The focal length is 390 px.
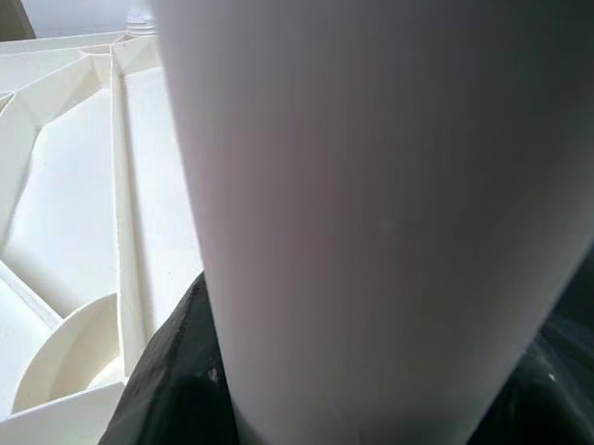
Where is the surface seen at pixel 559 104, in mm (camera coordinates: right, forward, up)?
(28, 41, 13)

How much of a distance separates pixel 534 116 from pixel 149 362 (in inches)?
2.47

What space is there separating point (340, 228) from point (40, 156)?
285 mm

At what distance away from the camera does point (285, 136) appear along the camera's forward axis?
43mm

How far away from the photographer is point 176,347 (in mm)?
61

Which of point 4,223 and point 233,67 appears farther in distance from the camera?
point 4,223

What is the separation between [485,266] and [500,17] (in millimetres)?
29

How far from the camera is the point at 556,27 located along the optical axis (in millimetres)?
38

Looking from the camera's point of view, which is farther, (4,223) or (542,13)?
(4,223)

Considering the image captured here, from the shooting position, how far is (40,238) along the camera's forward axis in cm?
19.3

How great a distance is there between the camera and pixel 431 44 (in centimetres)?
3.8

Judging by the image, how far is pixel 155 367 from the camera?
6.0 cm

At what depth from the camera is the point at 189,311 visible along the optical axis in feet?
0.215

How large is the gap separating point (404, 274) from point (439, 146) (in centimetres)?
1.7

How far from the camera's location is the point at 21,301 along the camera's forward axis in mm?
156

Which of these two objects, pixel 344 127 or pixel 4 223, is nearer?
pixel 344 127

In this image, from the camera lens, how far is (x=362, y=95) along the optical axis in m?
0.040

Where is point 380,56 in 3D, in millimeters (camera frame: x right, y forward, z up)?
(8, 38, 17)

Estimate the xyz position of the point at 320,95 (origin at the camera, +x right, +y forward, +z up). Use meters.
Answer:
(0.003, 0.041, 0.013)

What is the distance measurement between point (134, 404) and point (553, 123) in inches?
2.63
